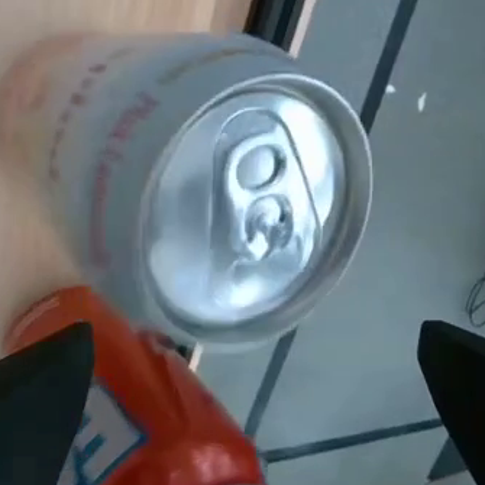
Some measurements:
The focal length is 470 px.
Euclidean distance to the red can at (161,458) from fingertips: 4.2 centimetres
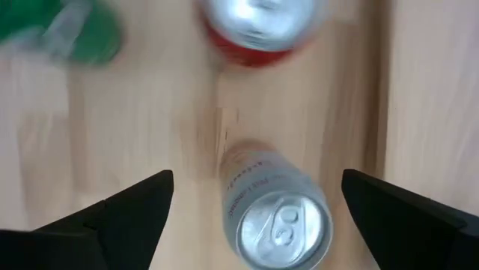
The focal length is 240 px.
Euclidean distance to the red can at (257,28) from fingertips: 6.7 centimetres
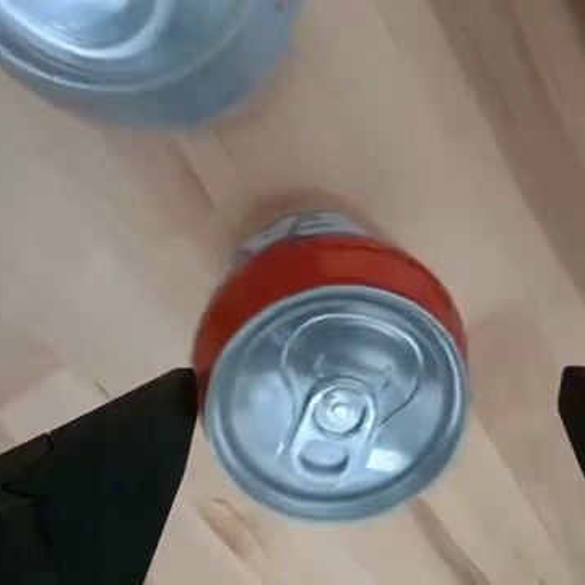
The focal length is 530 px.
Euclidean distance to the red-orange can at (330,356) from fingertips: 1.4 centimetres
